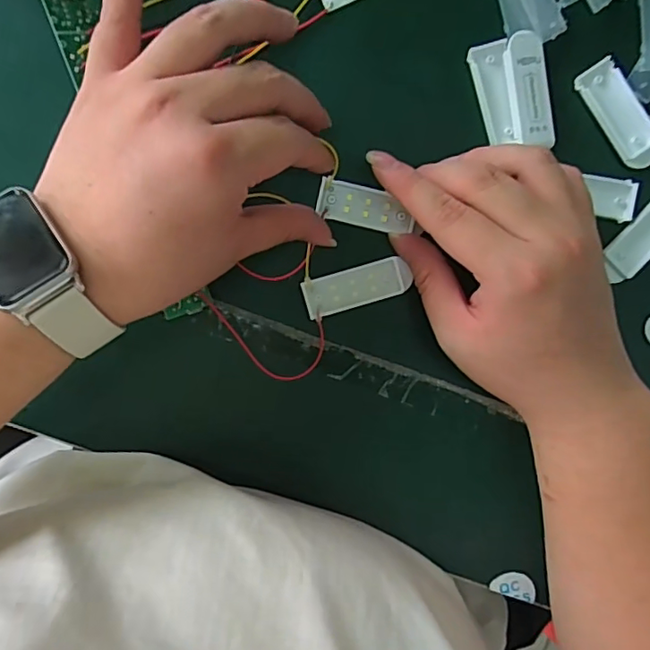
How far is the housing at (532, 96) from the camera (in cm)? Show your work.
Edges: (519, 30), (535, 145)
True size ≈ 5.9 cm
Apparent size = √((535 - 519)² + (145 - 30)²) = 116 px
Focal length ≈ 550 px
Depth = focal length × true size / apparent size = 550 × 5.9 / 116 = 28.0 cm
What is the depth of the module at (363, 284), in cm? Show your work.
Edges: (305, 301), (411, 271)
True size ≈ 5.7 cm
Apparent size = √((411 - 305)² + (301 - 271)²) = 110 px
Depth = focal length × true size / apparent size = 550 × 5.7 / 110 = 28.5 cm
